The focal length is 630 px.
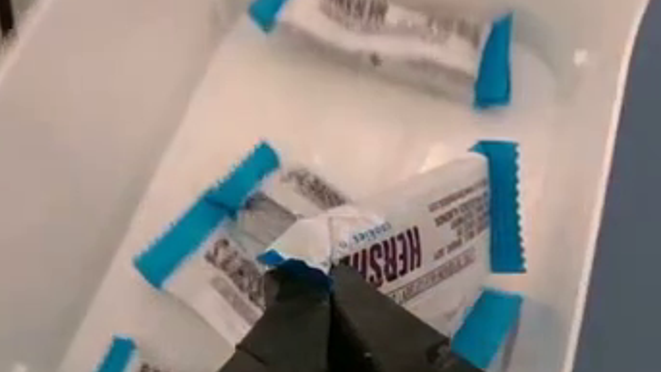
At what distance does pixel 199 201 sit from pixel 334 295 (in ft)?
0.316

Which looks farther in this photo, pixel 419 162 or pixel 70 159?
pixel 419 162

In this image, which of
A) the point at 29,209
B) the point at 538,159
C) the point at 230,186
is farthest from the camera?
the point at 538,159

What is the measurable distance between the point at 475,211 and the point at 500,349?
0.044m

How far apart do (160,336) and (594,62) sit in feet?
0.484

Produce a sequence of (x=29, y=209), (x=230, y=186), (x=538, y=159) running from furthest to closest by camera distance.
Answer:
(x=538, y=159)
(x=230, y=186)
(x=29, y=209)

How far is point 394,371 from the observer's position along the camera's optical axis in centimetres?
6.9

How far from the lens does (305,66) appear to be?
0.219 metres

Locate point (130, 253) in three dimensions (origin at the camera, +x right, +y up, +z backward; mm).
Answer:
(-63, -21, -190)

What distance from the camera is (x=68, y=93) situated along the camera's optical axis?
0.499 ft

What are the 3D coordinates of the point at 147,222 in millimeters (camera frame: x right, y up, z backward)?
(-59, -12, -195)

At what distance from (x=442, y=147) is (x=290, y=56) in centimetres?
6.2

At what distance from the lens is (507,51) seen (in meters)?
0.204

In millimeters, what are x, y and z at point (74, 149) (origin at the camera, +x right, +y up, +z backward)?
(-68, 10, -160)

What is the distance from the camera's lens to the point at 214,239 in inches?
6.82

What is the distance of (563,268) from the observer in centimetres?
16.0

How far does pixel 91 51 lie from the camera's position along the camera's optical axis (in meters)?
0.157

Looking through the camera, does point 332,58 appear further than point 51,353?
Yes

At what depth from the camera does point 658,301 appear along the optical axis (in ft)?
0.598

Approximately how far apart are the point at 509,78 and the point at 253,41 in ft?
0.290

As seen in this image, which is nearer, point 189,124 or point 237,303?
point 237,303

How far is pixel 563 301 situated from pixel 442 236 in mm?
40

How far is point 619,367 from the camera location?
17.5 centimetres
